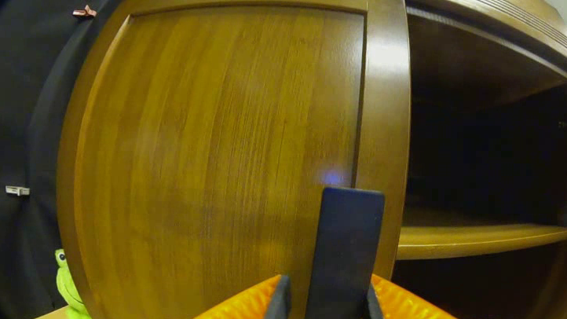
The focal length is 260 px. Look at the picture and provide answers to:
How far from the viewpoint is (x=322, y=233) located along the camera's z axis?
110 millimetres

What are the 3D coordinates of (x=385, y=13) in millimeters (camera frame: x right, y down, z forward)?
(73, -127, 150)

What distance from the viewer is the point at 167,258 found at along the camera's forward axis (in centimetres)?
15.3

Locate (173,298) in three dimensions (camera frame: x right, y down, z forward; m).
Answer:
(-0.089, 0.117, 0.151)

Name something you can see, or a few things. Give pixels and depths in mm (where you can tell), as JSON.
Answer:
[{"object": "small green soft toy", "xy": [72, 302]}, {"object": "pale wooden shelf", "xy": [482, 240], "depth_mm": 153}]

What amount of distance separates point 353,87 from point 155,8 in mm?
193

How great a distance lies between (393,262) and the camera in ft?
0.447

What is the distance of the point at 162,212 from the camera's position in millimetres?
155

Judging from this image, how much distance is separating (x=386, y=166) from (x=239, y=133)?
94 millimetres

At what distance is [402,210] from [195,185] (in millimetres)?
132

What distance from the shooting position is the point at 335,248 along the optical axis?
108 mm

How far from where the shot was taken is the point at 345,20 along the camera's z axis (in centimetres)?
15.3

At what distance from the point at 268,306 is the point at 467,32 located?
0.938 ft

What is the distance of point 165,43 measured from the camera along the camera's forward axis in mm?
164

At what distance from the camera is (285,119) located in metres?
0.153
